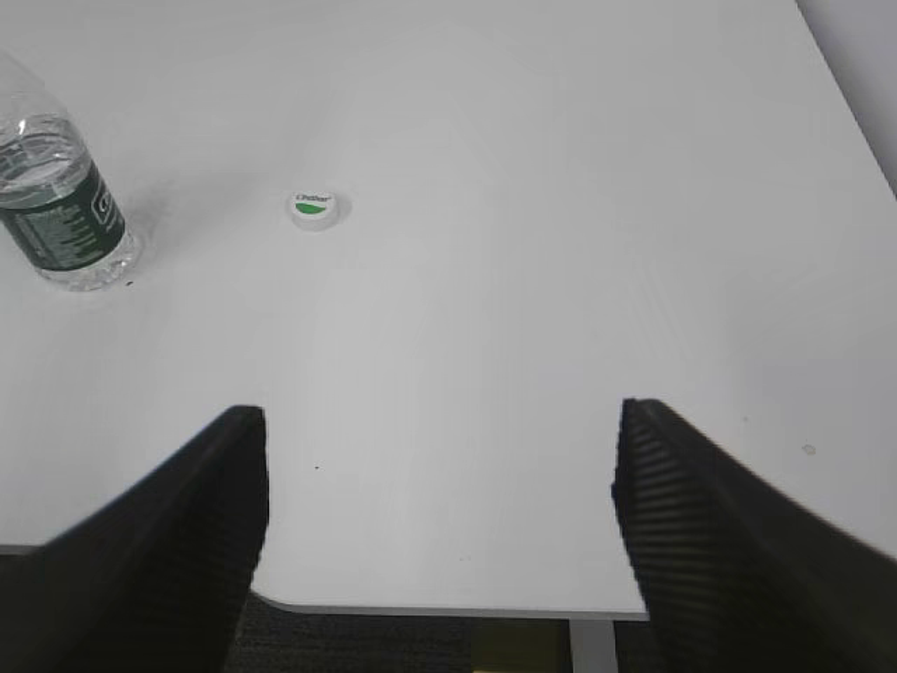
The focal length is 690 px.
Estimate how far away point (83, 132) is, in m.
0.503
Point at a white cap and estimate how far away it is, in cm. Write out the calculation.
Position in the image: (313, 209)
Opposite edges: (289, 211), (338, 211)
Apparent span = 338 - 289 = 49 px
True span: about 3.1 cm
Depth = focal length * true span / apparent span = 690 * 3.1 / 49 = 43.7 cm
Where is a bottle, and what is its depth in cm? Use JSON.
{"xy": [60, 213], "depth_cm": 36.7}
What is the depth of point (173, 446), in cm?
36.3
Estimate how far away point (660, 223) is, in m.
0.462
